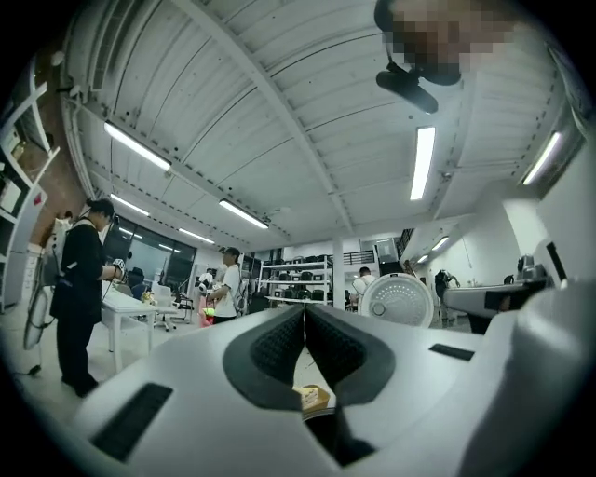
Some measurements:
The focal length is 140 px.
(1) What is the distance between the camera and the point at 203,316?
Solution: 220 centimetres
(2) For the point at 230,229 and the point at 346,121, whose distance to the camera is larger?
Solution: the point at 230,229
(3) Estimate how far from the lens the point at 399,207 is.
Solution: 267 centimetres
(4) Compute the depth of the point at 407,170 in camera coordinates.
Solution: 177 centimetres
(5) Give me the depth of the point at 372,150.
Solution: 159 centimetres
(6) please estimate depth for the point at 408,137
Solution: 130 centimetres
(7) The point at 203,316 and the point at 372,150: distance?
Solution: 397 centimetres
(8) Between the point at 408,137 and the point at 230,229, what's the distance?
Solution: 462 centimetres
